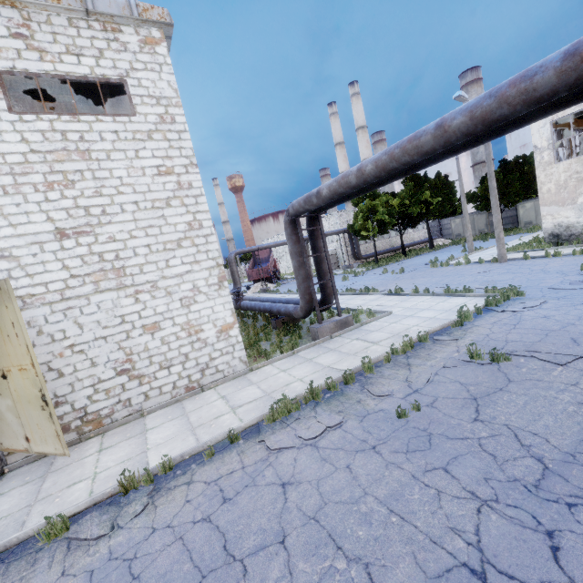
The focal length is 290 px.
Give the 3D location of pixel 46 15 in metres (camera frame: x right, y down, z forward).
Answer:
(-6.36, -7.17, 7.58)

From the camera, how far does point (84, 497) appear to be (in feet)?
17.6

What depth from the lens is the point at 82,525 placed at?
15.0ft

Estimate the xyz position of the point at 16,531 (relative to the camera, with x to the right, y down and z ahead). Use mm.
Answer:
(-4612, 4030, 4895)

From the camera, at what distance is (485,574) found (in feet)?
9.41

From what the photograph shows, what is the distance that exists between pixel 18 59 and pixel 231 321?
8.75 meters

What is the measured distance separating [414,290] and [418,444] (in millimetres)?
11782

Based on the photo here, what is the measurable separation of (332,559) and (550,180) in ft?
82.3

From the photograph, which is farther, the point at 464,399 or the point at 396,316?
the point at 396,316

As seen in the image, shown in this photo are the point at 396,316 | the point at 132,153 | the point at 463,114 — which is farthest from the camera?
the point at 396,316

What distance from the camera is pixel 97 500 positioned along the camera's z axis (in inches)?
201

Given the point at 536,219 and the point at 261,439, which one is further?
the point at 536,219

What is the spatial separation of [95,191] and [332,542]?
947 centimetres

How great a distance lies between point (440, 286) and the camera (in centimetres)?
1584

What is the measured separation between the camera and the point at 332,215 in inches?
1601

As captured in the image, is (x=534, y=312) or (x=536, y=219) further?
(x=536, y=219)

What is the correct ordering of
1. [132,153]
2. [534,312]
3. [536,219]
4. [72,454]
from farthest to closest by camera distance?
[536,219], [534,312], [132,153], [72,454]

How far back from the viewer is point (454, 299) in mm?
12875

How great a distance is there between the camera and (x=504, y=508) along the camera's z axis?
345 cm

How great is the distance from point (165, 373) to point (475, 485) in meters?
8.09

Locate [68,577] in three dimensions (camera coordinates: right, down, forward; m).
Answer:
(-2.94, 3.78, 3.84)

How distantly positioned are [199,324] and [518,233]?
38658mm

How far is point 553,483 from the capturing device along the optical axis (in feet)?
11.9
